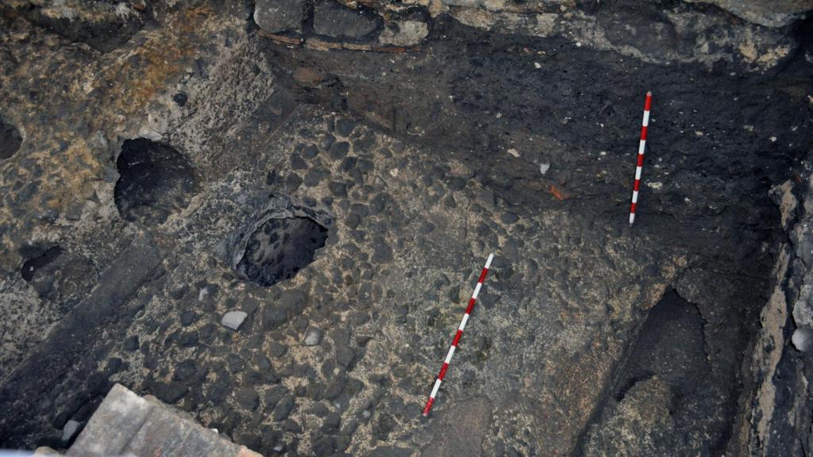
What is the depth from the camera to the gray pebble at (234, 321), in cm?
340.0
